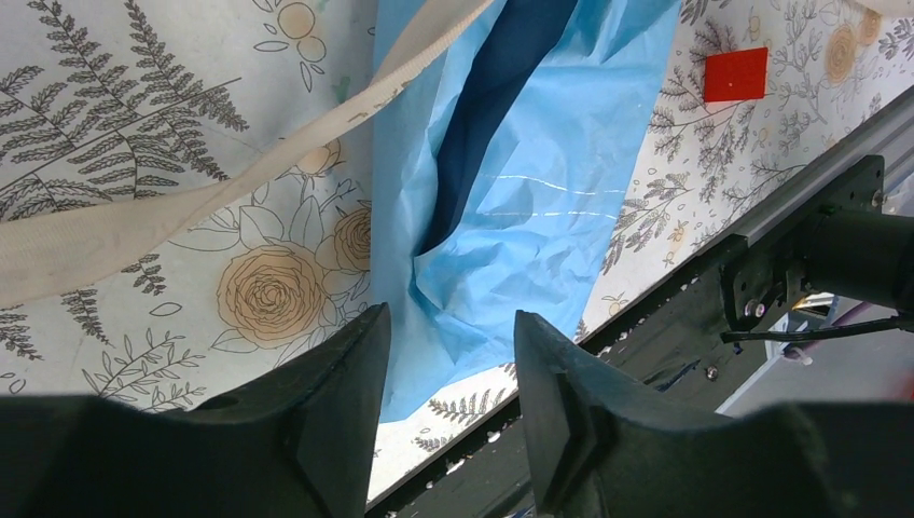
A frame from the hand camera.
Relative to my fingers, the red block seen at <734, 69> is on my right.
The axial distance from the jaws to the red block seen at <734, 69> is 16.0cm.
